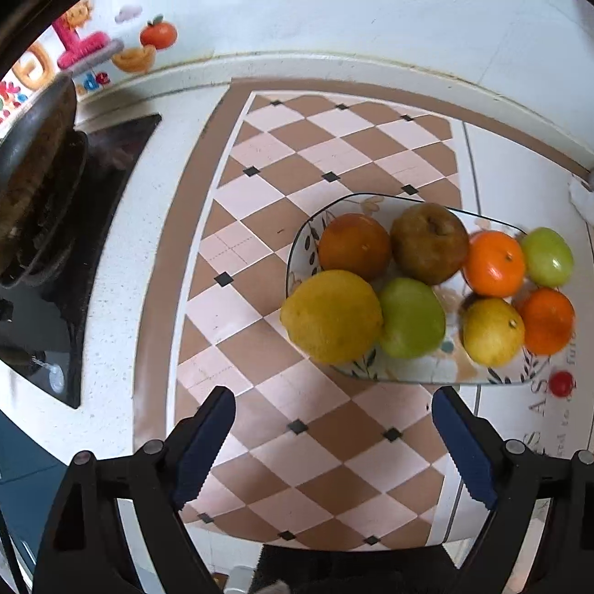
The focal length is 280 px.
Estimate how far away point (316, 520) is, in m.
0.211
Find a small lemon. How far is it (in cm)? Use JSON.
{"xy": [333, 316], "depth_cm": 16.1}
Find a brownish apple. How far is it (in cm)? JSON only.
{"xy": [429, 240], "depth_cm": 18.9}
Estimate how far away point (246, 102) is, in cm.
27.8
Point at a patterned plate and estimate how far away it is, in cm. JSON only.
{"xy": [447, 366], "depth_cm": 22.3}
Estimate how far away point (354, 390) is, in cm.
23.3
